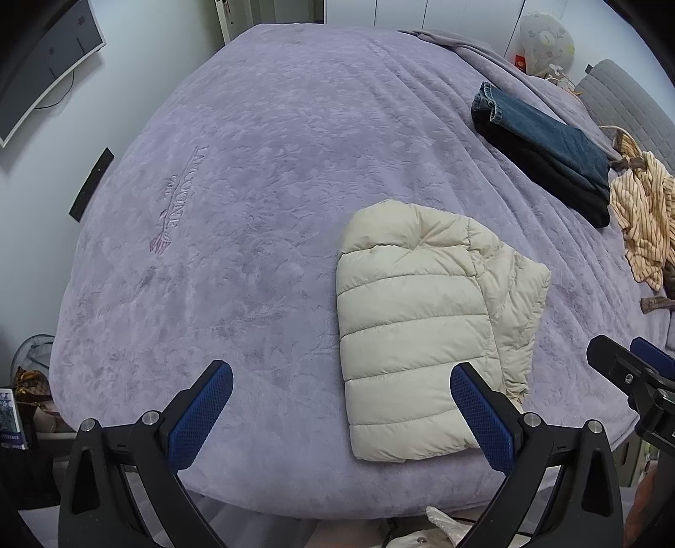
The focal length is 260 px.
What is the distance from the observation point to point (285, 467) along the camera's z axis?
23.0 centimetres

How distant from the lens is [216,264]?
12.39 inches

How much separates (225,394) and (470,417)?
0.331ft

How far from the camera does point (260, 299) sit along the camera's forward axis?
303mm

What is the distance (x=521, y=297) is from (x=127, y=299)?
508mm

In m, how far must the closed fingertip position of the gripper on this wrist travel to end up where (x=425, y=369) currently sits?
0.106

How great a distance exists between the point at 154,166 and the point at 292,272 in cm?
38.6

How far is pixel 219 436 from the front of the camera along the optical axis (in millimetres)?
245

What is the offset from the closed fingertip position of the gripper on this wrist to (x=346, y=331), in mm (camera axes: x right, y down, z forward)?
(6, 7, 112)

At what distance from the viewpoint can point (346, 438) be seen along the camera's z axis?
0.796ft

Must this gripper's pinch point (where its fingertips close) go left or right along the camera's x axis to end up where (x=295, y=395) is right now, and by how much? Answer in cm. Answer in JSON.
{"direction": "left", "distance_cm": 4.8}

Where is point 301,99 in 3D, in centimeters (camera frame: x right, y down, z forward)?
(-8.6, -41.5, 46.1)

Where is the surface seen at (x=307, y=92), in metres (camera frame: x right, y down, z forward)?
(-0.075, -0.449, 0.474)

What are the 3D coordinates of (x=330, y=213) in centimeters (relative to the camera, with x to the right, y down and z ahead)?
(-1.2, -10.0, 34.4)

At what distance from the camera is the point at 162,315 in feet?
0.967

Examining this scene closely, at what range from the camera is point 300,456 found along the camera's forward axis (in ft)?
0.771

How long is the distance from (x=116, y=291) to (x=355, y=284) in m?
0.366

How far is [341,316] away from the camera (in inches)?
9.83

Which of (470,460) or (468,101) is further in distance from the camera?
(468,101)

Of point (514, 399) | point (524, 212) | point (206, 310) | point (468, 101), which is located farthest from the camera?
point (468, 101)

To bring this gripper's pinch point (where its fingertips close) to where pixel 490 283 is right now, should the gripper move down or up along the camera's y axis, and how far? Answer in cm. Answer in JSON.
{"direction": "up", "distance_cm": 3.8}

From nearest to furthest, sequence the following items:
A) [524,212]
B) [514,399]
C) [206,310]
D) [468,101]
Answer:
[514,399] → [206,310] → [524,212] → [468,101]

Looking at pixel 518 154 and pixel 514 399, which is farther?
pixel 518 154

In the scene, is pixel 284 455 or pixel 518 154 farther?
pixel 518 154

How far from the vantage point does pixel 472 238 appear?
0.804 feet

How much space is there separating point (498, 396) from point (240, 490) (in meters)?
0.301

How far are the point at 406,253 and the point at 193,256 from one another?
0.898 ft
